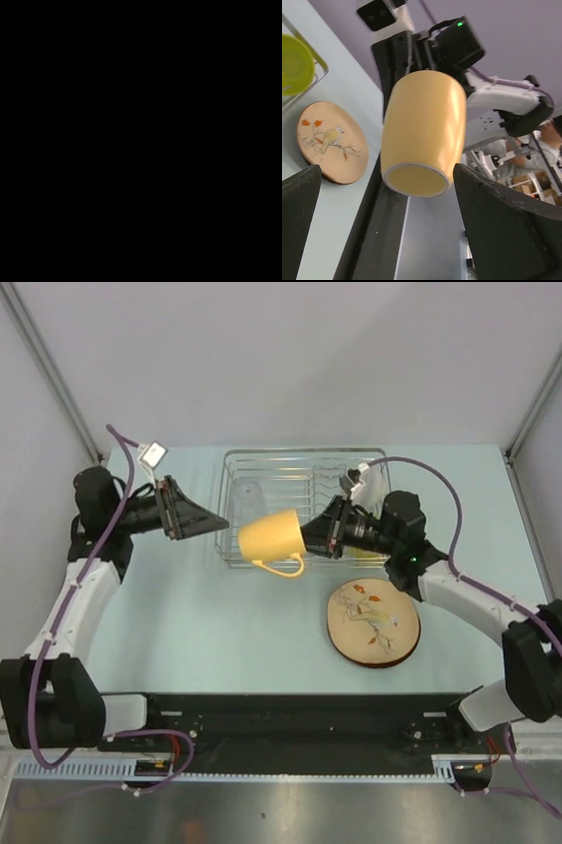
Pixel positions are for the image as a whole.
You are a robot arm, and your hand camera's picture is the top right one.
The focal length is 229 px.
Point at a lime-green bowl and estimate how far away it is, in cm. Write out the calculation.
Position in the image: (285, 64)
Edge pixels: (283, 33), (283, 95)
Apparent span = 95 - 33 = 62 px
True span ≈ 11.3 cm
Distance = focal length · true span / apparent span = 229 · 11.3 / 62 = 41.7 cm
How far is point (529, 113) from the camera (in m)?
0.503
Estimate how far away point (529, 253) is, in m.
0.069
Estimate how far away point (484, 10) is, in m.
0.710
